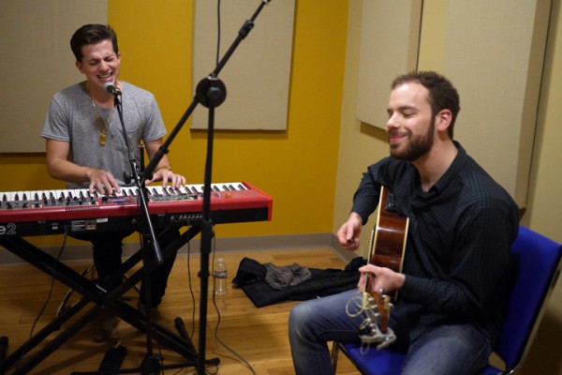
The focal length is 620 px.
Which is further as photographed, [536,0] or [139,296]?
[139,296]

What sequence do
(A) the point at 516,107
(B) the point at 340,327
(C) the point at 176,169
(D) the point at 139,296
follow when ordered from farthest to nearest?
(C) the point at 176,169, (D) the point at 139,296, (A) the point at 516,107, (B) the point at 340,327

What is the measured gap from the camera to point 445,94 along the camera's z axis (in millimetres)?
2115

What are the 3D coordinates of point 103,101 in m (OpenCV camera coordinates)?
(-0.88, -0.43, 3.10)

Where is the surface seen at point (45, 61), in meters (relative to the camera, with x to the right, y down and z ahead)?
(-1.43, -0.76, 3.77)

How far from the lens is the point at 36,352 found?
2.96 metres

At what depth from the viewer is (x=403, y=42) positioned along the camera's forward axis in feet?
11.4

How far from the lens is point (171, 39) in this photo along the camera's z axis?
403cm

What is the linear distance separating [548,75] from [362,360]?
1.42m

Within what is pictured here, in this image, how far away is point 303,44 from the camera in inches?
170

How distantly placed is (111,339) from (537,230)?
2.10m

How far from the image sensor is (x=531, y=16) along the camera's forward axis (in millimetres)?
2537

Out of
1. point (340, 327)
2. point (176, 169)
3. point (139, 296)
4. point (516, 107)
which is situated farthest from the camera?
point (176, 169)

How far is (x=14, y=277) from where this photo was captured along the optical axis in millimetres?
3857

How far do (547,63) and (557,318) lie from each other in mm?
1040

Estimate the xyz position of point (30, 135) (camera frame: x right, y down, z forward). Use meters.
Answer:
(-1.55, -0.32, 3.85)

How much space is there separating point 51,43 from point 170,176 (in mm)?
1534

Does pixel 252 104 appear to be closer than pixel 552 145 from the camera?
No

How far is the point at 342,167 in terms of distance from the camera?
14.8 feet

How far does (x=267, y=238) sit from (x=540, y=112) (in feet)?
7.78

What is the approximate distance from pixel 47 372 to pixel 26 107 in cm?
173

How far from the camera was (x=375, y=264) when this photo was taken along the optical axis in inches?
82.7

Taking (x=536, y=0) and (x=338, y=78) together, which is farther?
(x=338, y=78)
